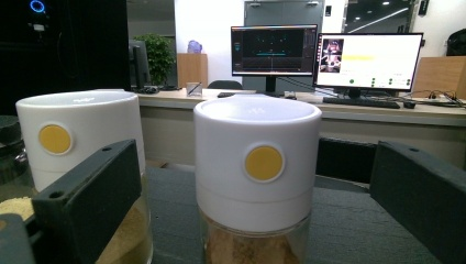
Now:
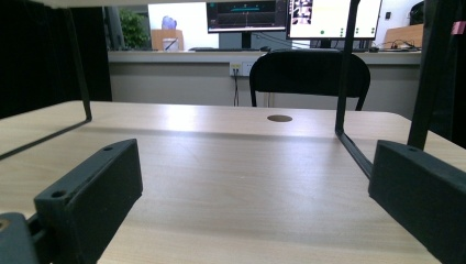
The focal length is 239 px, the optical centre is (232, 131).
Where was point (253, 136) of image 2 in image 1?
out of view
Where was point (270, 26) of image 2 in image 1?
[297, 71]
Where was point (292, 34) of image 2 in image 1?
[320, 81]
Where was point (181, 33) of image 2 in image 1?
[206, 57]
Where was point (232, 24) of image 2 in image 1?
[257, 68]
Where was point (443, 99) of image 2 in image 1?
out of view
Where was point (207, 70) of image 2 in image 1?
hidden
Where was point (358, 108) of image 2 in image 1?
hidden
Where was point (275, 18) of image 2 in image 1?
[301, 63]
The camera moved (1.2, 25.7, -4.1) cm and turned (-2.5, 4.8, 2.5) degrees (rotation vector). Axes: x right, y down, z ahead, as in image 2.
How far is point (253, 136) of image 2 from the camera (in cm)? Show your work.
Same point in image 1: out of view, so can't triangulate
Depth by eye ~ 38.0 cm
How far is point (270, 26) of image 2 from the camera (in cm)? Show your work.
Same point in image 1: (297, 71)
Lens distortion: small
With the camera's turn undone = (297, 71) rotated by (2.5, -4.8, -2.5) degrees = (274, 59)
Shift in y = 59 - 26 = 33 px
Pixels from centre = 59 - 131 = -72 px
Depth = (focal length * move down - pixels from centre * move ahead) / shift = (239 * 25.7 - (-72) * (-4.1)) / 33 = (6142.3 - 295.2) / 33 = 5847.1 / 33 = 177.2 cm
